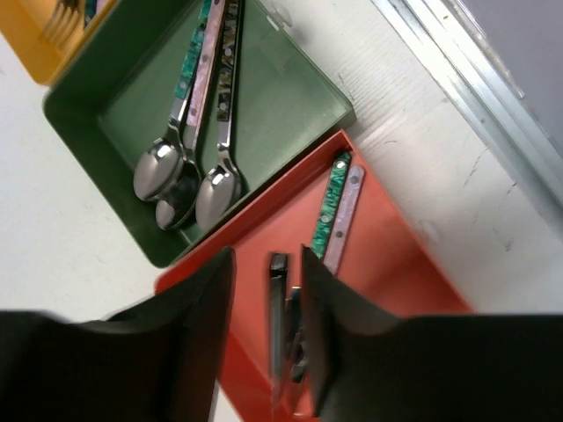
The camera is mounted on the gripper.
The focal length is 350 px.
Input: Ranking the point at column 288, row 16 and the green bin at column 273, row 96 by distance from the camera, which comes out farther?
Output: the green bin at column 273, row 96
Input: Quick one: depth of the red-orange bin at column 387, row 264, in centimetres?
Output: 28.5 centimetres
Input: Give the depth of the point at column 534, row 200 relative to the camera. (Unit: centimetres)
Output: 25.4 centimetres
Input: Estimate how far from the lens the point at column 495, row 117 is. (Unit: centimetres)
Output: 26.8 centimetres
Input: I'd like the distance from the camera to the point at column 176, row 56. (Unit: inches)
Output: 12.4 inches
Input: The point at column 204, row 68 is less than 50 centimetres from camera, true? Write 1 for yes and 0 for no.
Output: 1
